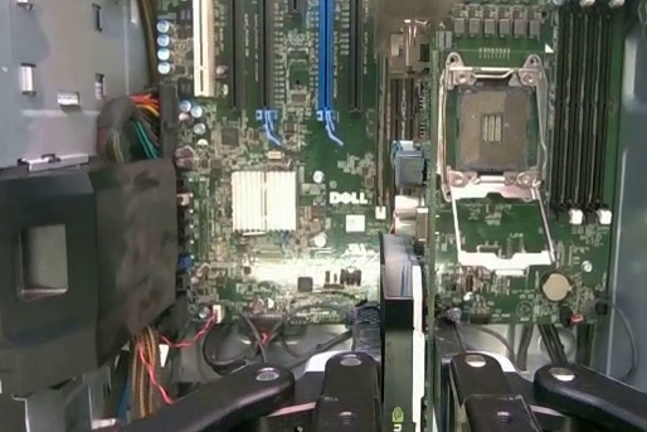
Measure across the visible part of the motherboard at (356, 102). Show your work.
Physical size ≈ 30.4 cm
Edge pixels: (178, 102), (618, 102)
Apparent size = 618 − 178 = 440 px
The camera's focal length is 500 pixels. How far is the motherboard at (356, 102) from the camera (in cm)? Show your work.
Distance from the camera = focal length × physical size / apparent size = 500 × 30.4 / 440 = 34.5 cm
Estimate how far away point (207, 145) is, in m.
0.343
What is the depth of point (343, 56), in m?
0.338
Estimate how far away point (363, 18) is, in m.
0.335
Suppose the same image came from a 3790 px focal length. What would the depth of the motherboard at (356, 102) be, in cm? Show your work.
Distance from the camera = focal length × physical size / apparent size = 3790 × 30.4 / 440 = 261.9 cm
